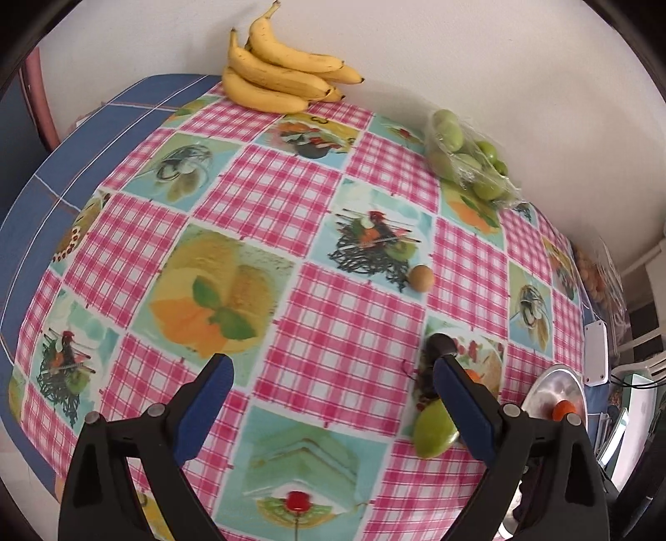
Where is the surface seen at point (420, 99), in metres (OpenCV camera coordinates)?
(0.150, -0.316, 0.327)

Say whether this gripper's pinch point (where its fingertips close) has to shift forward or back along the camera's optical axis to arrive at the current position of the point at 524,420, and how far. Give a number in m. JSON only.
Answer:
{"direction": "back", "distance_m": 0.073}

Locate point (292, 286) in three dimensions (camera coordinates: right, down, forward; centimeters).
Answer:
(-3.3, 0.1, 21.8)

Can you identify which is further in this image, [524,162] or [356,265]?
[524,162]

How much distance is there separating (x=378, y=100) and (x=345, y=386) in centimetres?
43.5

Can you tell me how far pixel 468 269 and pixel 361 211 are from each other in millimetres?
143

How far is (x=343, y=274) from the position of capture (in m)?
0.233

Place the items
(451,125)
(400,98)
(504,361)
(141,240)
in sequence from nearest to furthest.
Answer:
(141,240) → (504,361) → (451,125) → (400,98)

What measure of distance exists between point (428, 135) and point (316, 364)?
13.49 inches

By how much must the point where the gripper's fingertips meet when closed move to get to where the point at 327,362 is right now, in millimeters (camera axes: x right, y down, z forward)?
(-3, 26, 68)

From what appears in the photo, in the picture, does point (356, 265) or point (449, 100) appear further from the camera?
point (449, 100)

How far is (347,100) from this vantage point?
0.362 meters

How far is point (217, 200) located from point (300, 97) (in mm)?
209

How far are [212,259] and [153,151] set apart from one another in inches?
8.09

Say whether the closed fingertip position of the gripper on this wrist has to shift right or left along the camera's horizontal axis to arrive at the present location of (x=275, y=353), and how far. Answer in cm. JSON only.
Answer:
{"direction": "left", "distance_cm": 4.4}

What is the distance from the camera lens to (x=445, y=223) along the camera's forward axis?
0.289 metres

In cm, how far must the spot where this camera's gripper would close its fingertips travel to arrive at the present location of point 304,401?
7.8

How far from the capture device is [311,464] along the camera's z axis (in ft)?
0.533

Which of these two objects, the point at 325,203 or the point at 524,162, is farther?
the point at 524,162

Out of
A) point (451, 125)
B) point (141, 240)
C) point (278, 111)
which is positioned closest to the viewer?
point (141, 240)

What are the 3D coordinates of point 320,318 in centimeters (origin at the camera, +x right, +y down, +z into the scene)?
(-0.9, 2.7, 21.2)

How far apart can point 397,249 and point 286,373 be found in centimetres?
16.4

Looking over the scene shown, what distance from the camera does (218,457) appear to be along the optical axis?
0.148 metres

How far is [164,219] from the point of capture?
213mm

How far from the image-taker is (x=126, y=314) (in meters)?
0.171

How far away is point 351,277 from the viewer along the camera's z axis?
233 millimetres

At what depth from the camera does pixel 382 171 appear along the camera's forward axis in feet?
0.978
